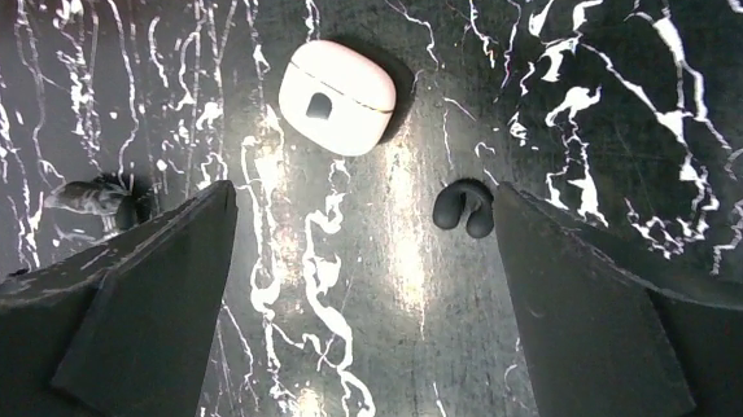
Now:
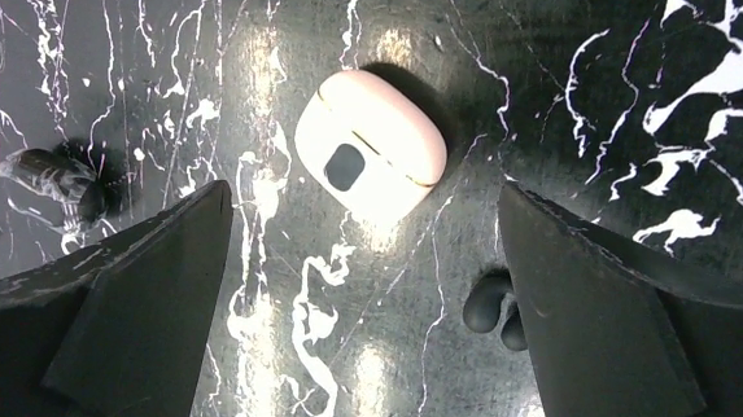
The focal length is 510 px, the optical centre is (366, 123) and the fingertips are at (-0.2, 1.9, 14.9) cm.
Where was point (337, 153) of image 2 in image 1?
[312, 101]
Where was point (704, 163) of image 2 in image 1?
[578, 47]
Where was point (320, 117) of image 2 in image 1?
[296, 78]
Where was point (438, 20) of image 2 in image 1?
out of view
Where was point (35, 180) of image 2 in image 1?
[78, 202]
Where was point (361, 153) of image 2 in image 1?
[329, 97]
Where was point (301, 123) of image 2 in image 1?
[282, 89]
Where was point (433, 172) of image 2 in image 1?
[388, 101]
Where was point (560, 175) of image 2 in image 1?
[482, 86]
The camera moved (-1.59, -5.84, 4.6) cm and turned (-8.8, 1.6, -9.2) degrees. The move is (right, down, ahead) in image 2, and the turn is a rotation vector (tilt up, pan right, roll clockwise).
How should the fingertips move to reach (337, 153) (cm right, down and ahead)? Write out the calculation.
Same point in image 1: (312, 101)
Lens distortion: small
Corrected for the turn = (312, 101) rotated by (8.8, -1.6, 9.2) degrees = (307, 12)
Shift in y = 12 - 153 = -141 px
Pixels from centre = 12 - 123 = -111 px
Depth = (focal length × move down - pixels from centre × move ahead) / shift = (510 × (-5.84) - (-111) × 4.6) / (-141) = (-2978.4 - (-510.6)) / (-141) = -2467.8 / (-141) = 17.5 cm
Right of the camera = (x - centre x) × depth / focal length = (337 - 366) × 17.5 / 510 = -1.0 cm
Down from the camera = (y - centre y) × depth / focal length = (153 - 123) × 17.5 / 510 = 1.0 cm
Offset = (right, down, depth) - fingertips = (-1.0, 1.0, 17.5) - (-0.2, 1.9, 14.9) = (-0.8, -0.9, 2.6) cm
Between the fingers? no
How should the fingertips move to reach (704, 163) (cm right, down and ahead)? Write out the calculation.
Same point in image 1: (578, 47)
Lens distortion: small
Corrected for the turn = (578, 47) rotated by (8.8, -1.6, 9.2) degrees = (583, 1)
Shift in y = 1 - 163 = -162 px
Pixels from centre = 1 - 123 = -122 px
Depth = (focal length × move down - pixels from centre × move ahead) / shift = (510 × (-5.84) - (-122) × 4.6) / (-162) = (-2978.4 - (-561.2)) / (-162) = -2417.2 / (-162) = 14.9 cm
Right of the camera = (x - centre x) × depth / focal length = (704 - 366) × 14.9 / 510 = 9.9 cm
Down from the camera = (y - centre y) × depth / focal length = (163 - 123) × 14.9 / 510 = 1.2 cm
Offset = (right, down, depth) - fingertips = (9.9, 1.2, 14.9) - (-0.2, 1.9, 14.9) = (10.1, -0.7, 0.0) cm
Between the fingers? no
